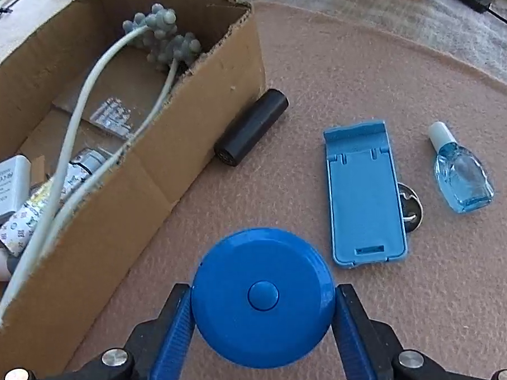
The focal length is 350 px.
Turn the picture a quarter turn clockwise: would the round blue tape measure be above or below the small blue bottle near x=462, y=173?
above
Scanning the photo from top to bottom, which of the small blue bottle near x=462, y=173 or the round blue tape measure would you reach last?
the round blue tape measure
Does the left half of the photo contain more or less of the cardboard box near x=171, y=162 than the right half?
more
